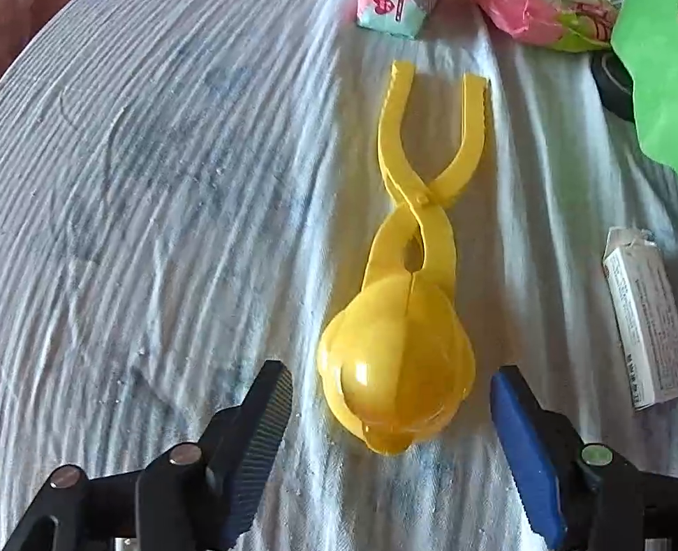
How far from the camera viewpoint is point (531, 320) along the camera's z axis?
148 mm

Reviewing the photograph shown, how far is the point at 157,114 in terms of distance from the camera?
191mm

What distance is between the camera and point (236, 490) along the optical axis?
0.075m

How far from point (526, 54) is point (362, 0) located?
102mm

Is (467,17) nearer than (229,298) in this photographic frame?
No

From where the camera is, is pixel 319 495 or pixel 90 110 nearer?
pixel 319 495

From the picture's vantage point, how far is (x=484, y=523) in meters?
0.118

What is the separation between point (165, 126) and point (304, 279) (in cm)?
10.7

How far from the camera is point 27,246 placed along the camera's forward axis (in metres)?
0.162

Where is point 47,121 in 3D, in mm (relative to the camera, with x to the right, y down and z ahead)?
(-172, -86, 196)

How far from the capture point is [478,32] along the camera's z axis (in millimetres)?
221

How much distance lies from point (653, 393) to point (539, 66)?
7.39 inches

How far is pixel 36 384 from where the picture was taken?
0.452ft

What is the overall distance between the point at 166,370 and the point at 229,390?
0.025m

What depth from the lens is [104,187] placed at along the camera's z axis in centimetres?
17.4

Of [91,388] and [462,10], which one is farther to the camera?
[462,10]

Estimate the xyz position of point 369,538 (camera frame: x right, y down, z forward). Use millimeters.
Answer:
(7, 84, 118)

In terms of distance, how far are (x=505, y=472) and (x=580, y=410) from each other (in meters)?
0.037

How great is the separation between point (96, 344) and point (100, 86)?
0.504 feet

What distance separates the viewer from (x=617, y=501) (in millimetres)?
58

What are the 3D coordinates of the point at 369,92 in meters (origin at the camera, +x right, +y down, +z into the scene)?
(0.013, -0.089, 0.197)
